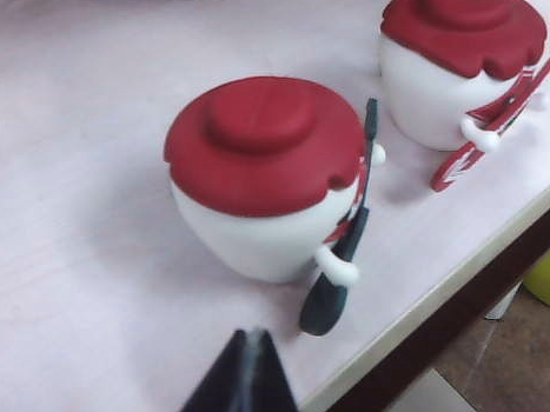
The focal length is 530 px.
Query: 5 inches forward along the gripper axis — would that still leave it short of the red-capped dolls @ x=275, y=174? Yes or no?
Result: no
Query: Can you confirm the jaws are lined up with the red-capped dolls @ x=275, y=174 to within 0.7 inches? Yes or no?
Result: yes
